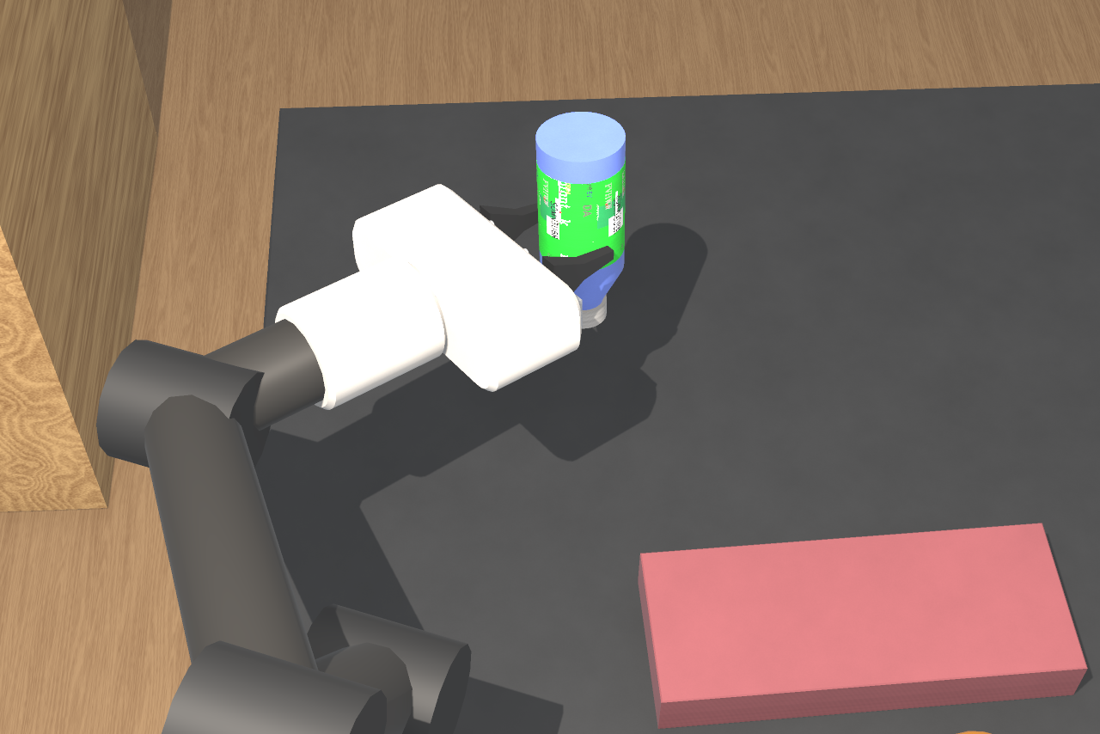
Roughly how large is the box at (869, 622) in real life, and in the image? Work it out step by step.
Physical span ≈ 25.7 cm
Opposite edges: (646, 641), (1067, 606)
Span in pixels = √((1067 − 646)² + (641 − 606)²) = 422 px
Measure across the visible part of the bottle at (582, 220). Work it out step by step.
Physical span ≈ 5.0 cm
Opposite edges: (538, 220), (624, 220)
Span in pixels = 624 − 538 = 86 px
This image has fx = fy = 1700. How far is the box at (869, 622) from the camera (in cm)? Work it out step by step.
Distance from the camera = focal length × physical span / span in pixels = 1700 × 25.7 / 422 = 103.5 cm
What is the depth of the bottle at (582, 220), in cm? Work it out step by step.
Distance from the camera = focal length × physical span / span in pixels = 1700 × 5.0 / 86 = 98.8 cm
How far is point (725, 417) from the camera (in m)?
1.157
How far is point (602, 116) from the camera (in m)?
0.988
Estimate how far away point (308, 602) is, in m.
1.069
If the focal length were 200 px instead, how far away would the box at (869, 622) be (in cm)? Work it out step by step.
Distance from the camera = focal length × physical span / span in pixels = 200 × 25.7 / 422 = 12.2 cm
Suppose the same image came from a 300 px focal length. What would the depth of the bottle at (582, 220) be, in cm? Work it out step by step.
Distance from the camera = focal length × physical span / span in pixels = 300 × 5.0 / 86 = 17.4 cm
